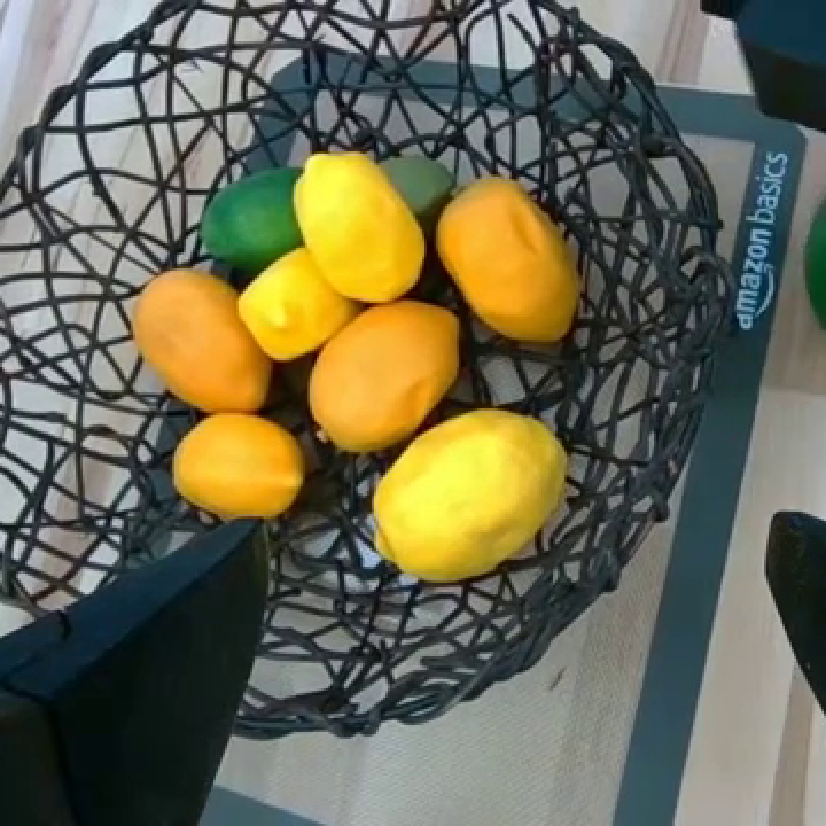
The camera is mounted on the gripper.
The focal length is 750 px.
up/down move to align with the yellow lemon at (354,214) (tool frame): Up 31 mm
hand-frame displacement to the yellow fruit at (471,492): Left 2 mm, down 70 mm, forward 167 mm
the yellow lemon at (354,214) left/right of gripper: Left
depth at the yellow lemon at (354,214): 301 mm
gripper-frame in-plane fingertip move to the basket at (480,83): Right 5 mm, up 91 mm
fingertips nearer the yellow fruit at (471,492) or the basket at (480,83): The yellow fruit
